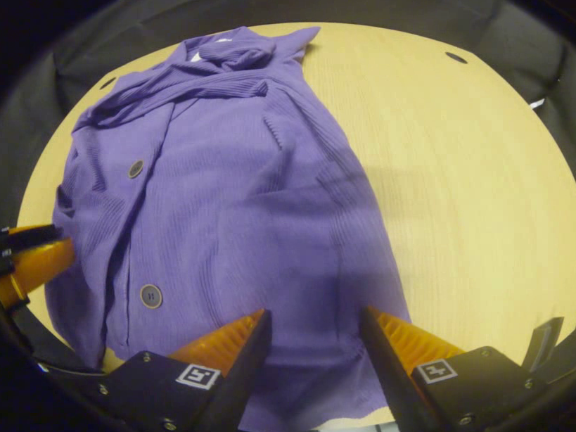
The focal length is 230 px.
Q: Could you estimate how far the cardigan at [227, 209] is from the camera?
A: 154 millimetres.
Q: Could you estimate how far the table at [481, 195] is from the camera?
A: 146 millimetres.
Q: I need the actual distance from the spot at pixel [240, 234] to the table at [481, 195], not the on-screen one.
A: 205 millimetres.
Q: Of the spot at pixel [186, 136] and the spot at pixel [407, 284], which sits deeper in the scene?
A: The spot at pixel [186, 136].
